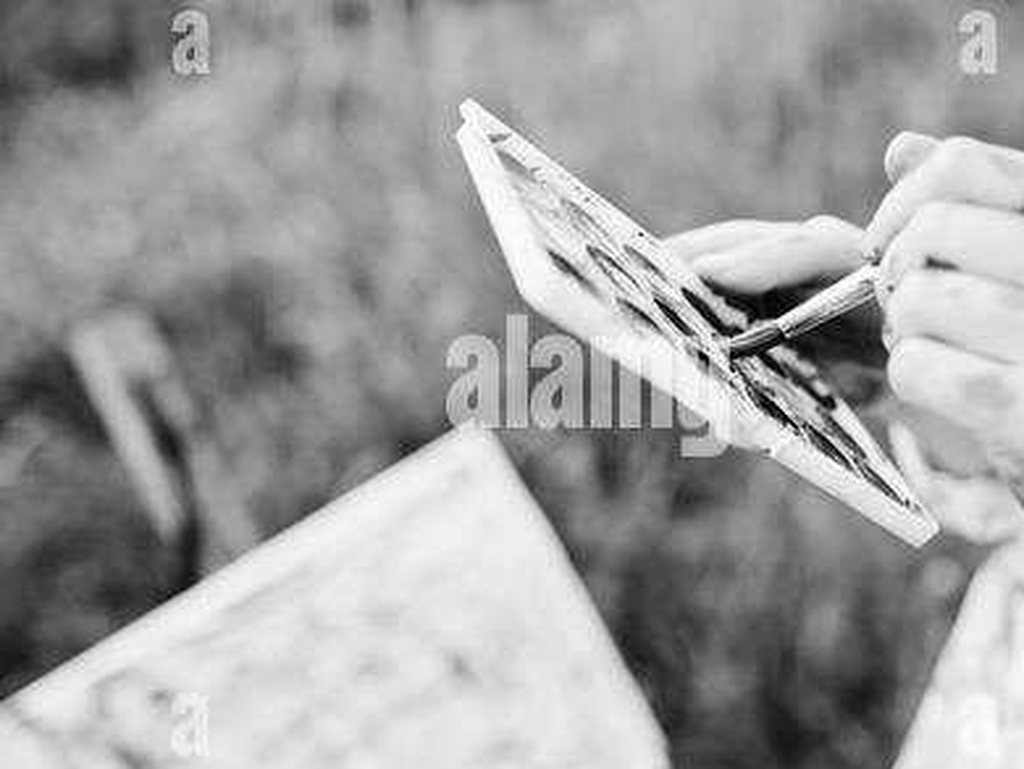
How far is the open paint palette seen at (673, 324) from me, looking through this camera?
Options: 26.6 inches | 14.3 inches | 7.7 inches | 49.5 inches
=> 26.6 inches
